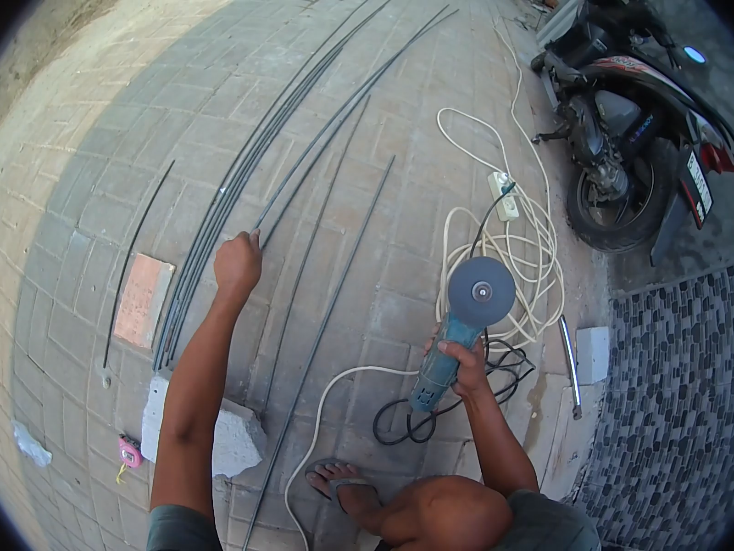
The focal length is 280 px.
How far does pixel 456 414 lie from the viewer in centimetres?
62.6

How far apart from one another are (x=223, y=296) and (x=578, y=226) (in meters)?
1.17

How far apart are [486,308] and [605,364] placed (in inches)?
34.56

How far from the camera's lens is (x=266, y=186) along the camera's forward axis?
2.080ft

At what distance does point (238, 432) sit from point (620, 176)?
129.6cm

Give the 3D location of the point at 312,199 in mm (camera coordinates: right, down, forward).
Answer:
(-132, -183, 658)

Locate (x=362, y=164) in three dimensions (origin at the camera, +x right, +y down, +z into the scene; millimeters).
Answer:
(-12, -297, 721)

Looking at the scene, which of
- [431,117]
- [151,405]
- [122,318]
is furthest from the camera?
[431,117]

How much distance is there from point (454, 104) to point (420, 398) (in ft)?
3.26

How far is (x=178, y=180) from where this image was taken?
57.6 centimetres

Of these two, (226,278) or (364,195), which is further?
(364,195)

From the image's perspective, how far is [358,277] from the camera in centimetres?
64.0

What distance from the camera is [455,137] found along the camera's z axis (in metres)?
0.85

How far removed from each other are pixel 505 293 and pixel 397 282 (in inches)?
12.52

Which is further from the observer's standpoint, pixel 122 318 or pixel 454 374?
pixel 122 318

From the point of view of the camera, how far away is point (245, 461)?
1.358 feet

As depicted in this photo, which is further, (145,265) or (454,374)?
(145,265)

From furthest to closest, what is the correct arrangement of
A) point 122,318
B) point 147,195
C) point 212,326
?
point 147,195, point 122,318, point 212,326

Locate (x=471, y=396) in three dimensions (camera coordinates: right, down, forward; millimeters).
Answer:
(172, 199, 412)

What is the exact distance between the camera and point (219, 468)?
15.69 inches

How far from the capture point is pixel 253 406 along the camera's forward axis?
1.683ft

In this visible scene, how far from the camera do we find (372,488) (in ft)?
1.67

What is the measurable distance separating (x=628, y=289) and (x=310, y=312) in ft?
4.27
